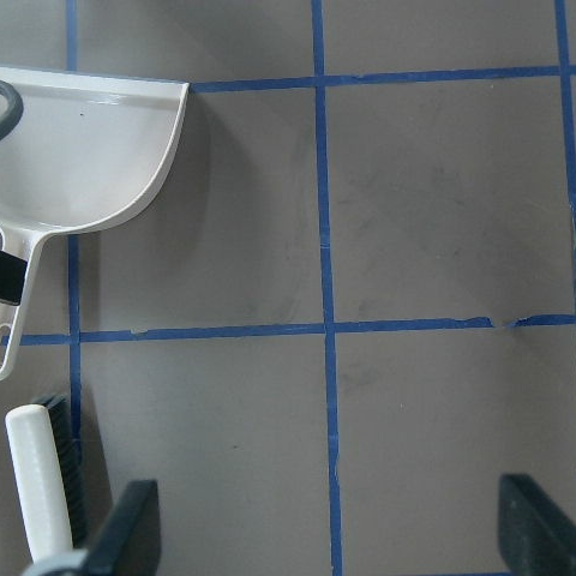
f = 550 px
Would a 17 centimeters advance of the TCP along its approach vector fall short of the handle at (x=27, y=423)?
Yes.
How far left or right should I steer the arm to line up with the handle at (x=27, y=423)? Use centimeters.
23.4 centimeters to the left.
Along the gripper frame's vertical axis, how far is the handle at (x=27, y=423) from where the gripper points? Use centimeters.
8.7 centimeters down.
